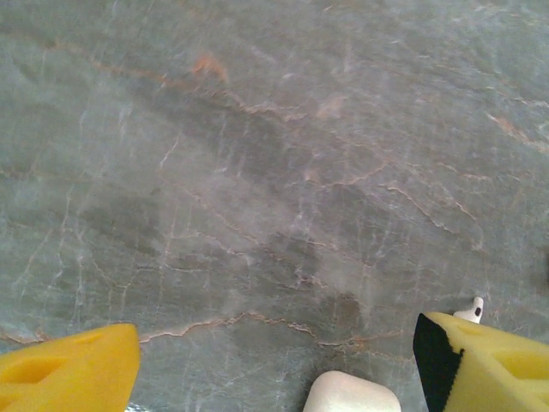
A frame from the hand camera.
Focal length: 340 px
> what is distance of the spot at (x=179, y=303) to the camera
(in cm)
Roughly 16.6 centimeters.
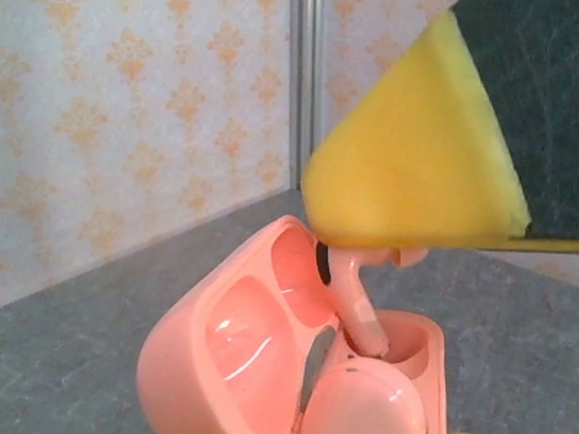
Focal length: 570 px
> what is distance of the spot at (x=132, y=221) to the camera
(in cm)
Roughly 72.7 centimeters.
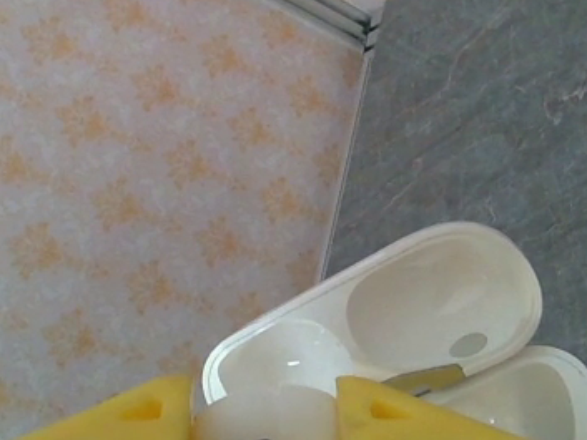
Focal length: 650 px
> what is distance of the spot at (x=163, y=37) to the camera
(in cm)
Roughly 73.5 centimeters.
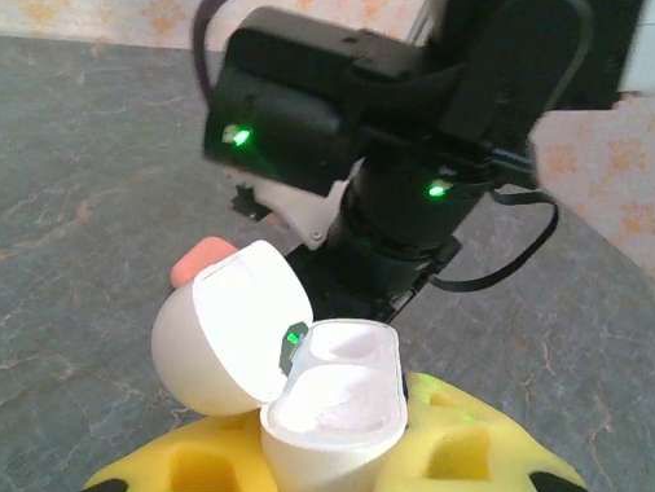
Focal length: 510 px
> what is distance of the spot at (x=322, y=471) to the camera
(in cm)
Roughly 6.5 centimeters.
